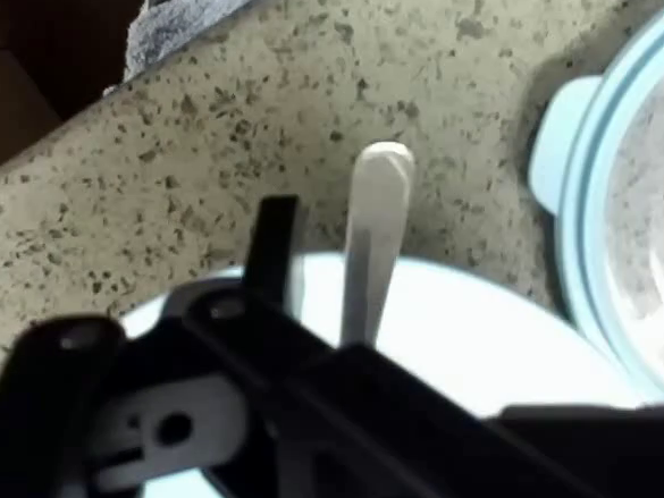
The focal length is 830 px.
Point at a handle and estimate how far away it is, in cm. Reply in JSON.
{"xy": [571, 100], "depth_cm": 26.4}
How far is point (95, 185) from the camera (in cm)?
27.2
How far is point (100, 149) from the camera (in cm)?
27.1
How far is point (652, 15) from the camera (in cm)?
27.5
